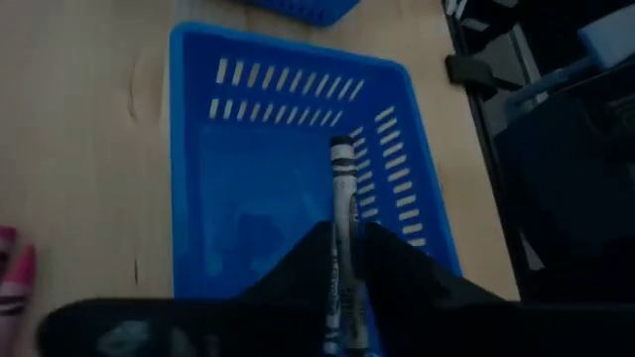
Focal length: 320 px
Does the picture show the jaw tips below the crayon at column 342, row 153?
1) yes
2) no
1
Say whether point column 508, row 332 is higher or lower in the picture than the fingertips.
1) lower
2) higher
1
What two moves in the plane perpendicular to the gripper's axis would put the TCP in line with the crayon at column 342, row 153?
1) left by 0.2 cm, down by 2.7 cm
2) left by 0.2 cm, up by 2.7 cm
2
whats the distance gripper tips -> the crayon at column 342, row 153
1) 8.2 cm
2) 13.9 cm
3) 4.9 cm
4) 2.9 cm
4
